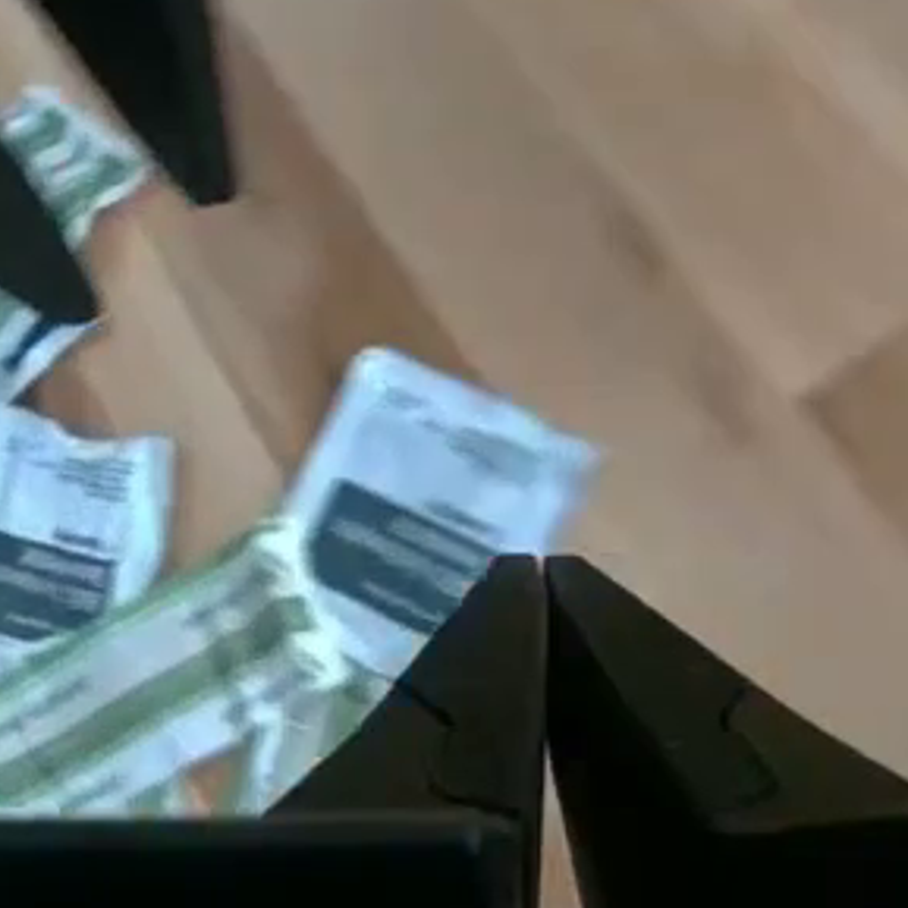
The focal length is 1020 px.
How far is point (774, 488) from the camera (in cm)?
18.2
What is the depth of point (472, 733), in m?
0.067
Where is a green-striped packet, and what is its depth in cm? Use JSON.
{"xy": [190, 670], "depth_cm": 19.5}
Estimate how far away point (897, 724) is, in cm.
16.8
